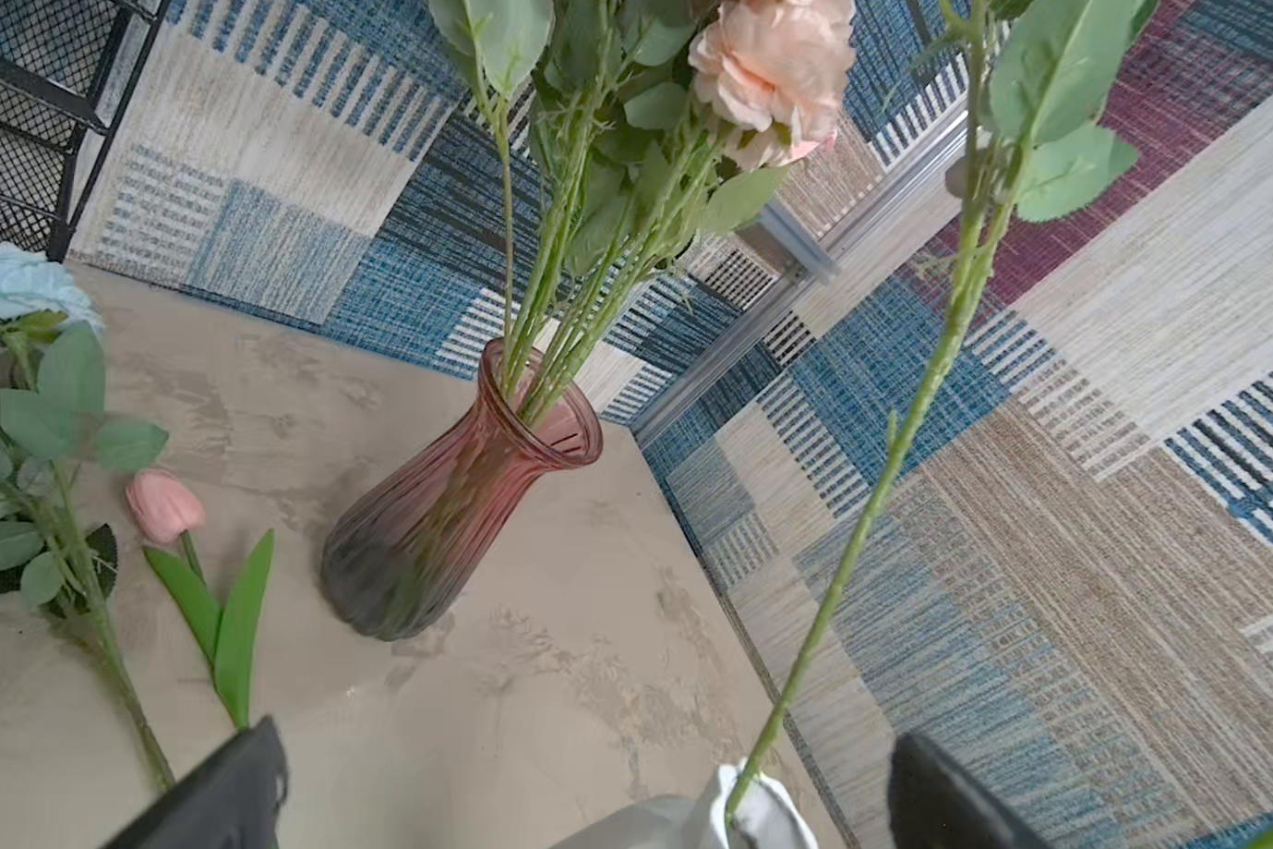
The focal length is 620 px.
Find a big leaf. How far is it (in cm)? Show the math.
Position in the image: (1054, 76)
Edge pixels: (1022, 15), (1121, 57)
Apparent size = √((1121 − 1022)² + (57 − 15)²) = 108 px
True size ≈ 3.2 cm
Depth = focal length × true size ÷ apparent size = 620 × 3.2 ÷ 108 = 18.4 cm
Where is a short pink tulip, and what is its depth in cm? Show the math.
Position in the image: (168, 511)
Edge pixels: (145, 469), (180, 534)
Apparent size = √((180 − 145)² + (534 − 469)²) = 74 px
True size ≈ 4.4 cm
Depth = focal length × true size ÷ apparent size = 620 × 4.4 ÷ 74 = 36.9 cm
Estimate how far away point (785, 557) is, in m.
0.863
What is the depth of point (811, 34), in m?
0.269
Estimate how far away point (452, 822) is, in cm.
41.3
